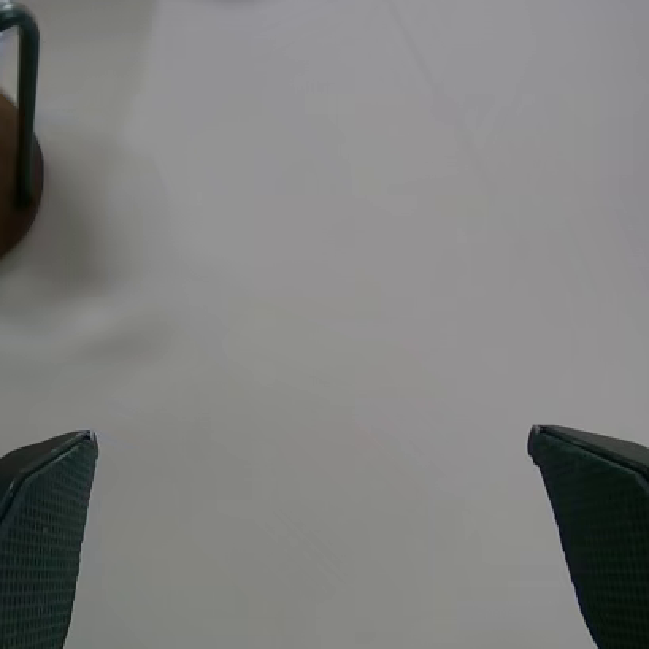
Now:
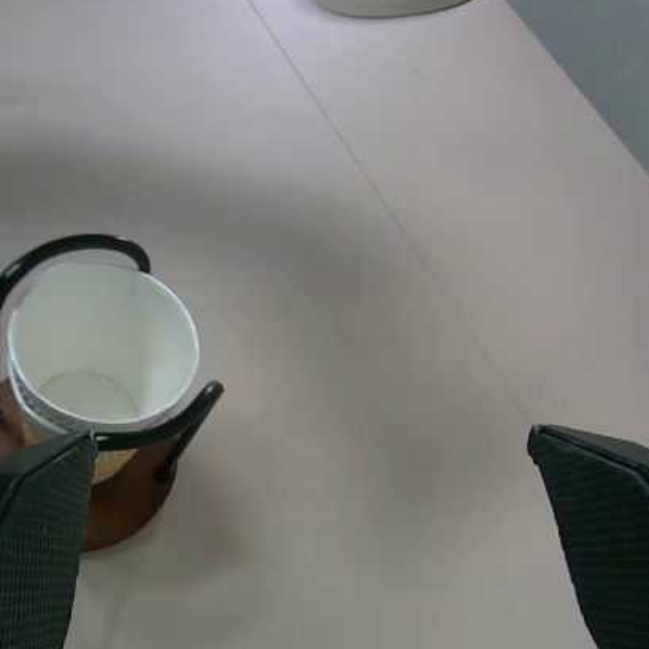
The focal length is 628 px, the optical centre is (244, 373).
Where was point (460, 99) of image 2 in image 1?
out of view
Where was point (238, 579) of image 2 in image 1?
[118, 325]
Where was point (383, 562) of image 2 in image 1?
[294, 319]
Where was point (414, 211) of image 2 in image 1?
out of view
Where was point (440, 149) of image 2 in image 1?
out of view
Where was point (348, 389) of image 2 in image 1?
[270, 123]
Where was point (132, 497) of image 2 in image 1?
out of view
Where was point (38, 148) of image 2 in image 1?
out of view
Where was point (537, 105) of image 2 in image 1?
out of view
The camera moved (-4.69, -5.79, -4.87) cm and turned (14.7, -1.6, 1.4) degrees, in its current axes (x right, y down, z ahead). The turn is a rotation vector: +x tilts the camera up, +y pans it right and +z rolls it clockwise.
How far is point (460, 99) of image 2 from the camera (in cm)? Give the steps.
In image 1: out of view, so can't triangulate
Depth by eye ≈ 63.3 cm
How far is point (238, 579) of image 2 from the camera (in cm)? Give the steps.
In image 1: (118, 325)
Lens distortion: small
Without the rotation = (118, 325) rotated by (-14.7, 1.6, -1.4) degrees = (135, 490)
Disparity in x = 135 − 238 = -103 px
Pixels from centre = 135 − 244 = -109 px
Depth = (focal length × move right − pixels from centre × move ahead) ÷ disparity = (628 × (-4.69) − (-109) × (-4.87)) ÷ (-103) = (-2945.32 − 530.83) ÷ (-103) = -3476.15 ÷ (-103) = 33.7 cm
